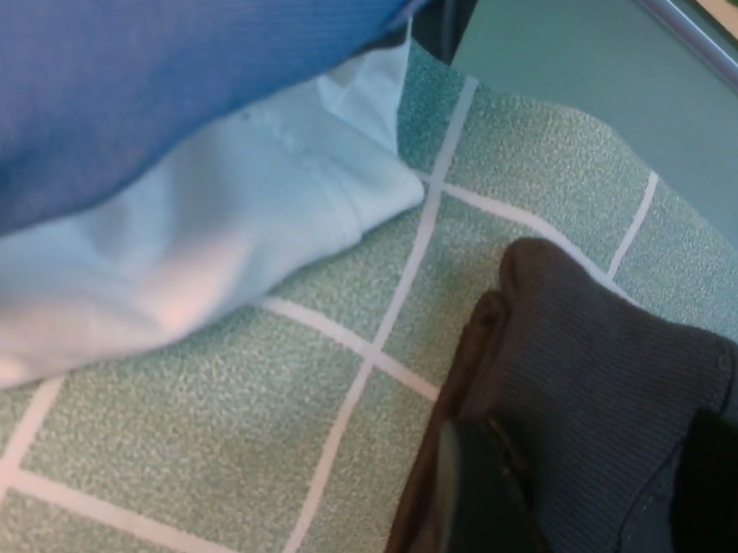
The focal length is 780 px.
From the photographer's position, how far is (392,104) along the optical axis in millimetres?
144

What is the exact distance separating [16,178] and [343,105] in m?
0.078

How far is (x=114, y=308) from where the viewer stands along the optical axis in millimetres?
101

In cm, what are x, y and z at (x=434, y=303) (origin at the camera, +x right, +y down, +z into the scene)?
(1.2, 0.5, 14.7)

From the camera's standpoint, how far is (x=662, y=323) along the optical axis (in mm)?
151

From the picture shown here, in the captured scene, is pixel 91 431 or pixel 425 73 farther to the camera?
pixel 425 73

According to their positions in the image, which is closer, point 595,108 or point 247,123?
point 247,123

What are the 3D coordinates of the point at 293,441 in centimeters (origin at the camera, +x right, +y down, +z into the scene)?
(-1.2, 2.7, 12.8)

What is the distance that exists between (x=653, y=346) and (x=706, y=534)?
43 mm

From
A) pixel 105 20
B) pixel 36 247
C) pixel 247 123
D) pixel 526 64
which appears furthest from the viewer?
pixel 526 64

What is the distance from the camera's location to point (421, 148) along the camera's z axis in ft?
0.496

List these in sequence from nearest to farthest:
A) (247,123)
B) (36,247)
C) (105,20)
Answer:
(105,20), (36,247), (247,123)

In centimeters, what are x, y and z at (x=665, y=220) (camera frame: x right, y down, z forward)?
(6.6, -1.3, 18.3)

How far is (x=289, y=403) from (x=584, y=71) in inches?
4.02

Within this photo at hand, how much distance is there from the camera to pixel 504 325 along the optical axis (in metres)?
0.145

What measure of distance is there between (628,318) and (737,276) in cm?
6.0

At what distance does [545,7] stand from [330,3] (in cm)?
11.6

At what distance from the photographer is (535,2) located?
17.2 centimetres

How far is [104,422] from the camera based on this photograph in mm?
112

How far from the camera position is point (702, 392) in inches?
5.78

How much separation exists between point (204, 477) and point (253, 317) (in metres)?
0.027

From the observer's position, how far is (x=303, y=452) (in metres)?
0.129
